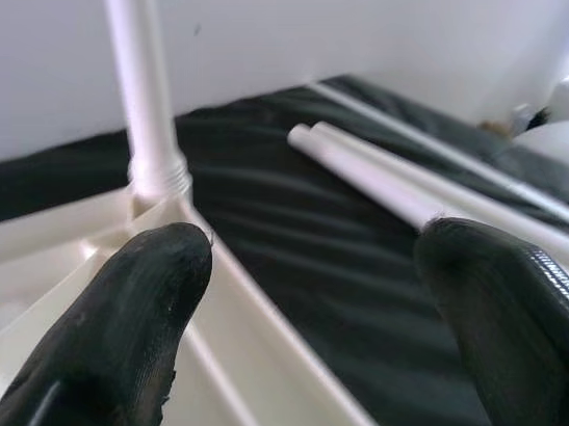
Between the spot at pixel (427, 236) and the spot at pixel (544, 300), the lens is nearest to the spot at pixel (544, 300).
The spot at pixel (419, 250) appears at a camera distance of 97 millimetres.
Comparing the spot at pixel (539, 351) with the spot at pixel (397, 10), the nearer to the camera is the spot at pixel (539, 351).
The spot at pixel (161, 212) is at a depth of 308 millimetres.
The distance from the spot at pixel (161, 212) to the spot at pixel (427, 236) is 246 millimetres.
